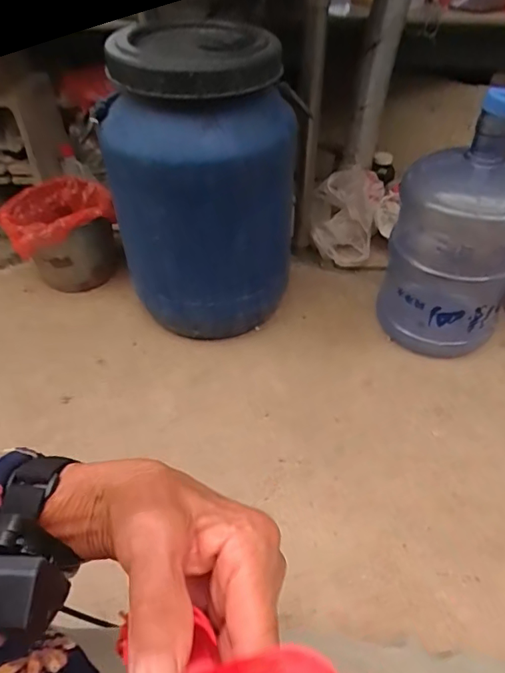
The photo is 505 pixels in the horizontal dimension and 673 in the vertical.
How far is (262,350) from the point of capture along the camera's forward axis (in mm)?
1058

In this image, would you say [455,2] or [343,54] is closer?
[343,54]

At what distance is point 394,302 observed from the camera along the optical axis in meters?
0.99

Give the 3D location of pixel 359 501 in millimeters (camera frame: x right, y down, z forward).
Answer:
(173, 267, 785)

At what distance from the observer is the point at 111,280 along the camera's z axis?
4.056 feet

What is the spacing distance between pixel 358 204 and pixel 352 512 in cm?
75.6

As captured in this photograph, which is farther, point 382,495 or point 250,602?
point 382,495

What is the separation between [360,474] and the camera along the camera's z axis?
0.81m

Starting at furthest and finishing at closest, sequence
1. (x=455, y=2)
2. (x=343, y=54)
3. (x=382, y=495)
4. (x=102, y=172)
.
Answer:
(x=102, y=172), (x=455, y=2), (x=343, y=54), (x=382, y=495)

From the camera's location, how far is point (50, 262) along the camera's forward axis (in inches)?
46.16

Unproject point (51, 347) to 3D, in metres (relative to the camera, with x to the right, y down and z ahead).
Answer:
(-0.454, 0.025, 1.095)

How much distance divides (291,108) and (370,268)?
1.645 ft

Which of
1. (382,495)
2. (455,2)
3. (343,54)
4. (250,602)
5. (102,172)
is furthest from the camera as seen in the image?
(102,172)

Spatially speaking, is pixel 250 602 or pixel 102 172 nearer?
pixel 250 602

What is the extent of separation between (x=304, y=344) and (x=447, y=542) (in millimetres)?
477

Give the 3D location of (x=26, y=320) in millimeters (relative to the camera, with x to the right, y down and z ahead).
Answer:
(-527, -38, 1131)

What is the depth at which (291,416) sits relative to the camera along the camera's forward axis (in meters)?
0.94

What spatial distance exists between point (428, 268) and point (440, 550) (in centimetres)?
48.1

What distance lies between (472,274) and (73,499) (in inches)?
30.84

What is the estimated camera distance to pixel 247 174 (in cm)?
86.9

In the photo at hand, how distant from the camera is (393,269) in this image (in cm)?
101.0

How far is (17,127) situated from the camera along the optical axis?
1299 millimetres

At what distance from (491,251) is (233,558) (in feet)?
2.57
